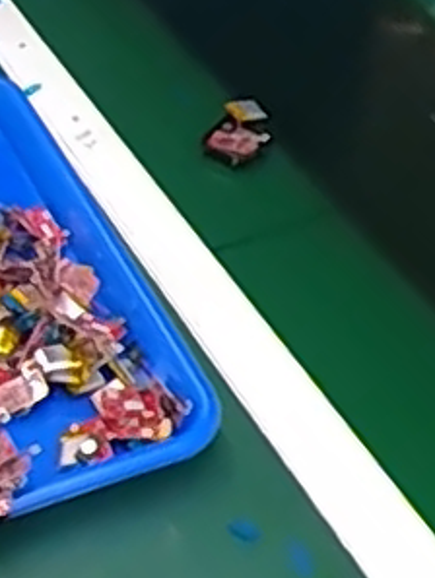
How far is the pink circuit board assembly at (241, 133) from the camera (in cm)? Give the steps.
Opposite edges: (259, 102), (219, 162)
Actual size ≈ 4.8 cm
Size in the image = √((259 − 219)² + (162 − 102)²) = 72 px
Focal length ≈ 1100 px
Distance from the camera = focal length × actual size / size in the image = 1100 × 4.8 / 72 = 73.3 cm
